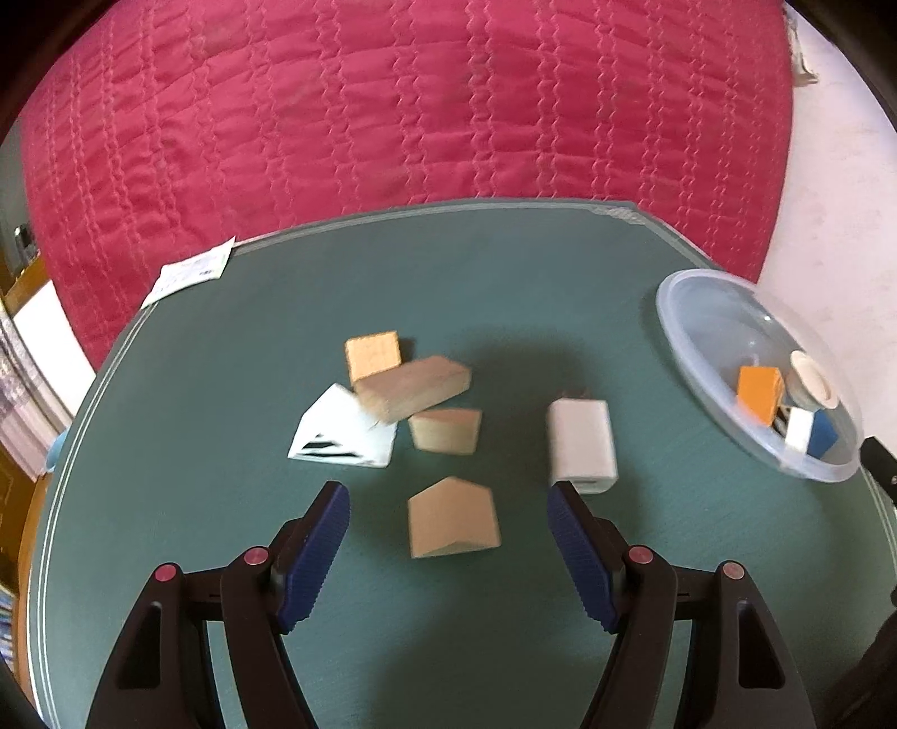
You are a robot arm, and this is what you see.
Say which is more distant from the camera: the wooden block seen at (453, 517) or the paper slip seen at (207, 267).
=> the paper slip
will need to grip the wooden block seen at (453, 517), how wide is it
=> 39 mm
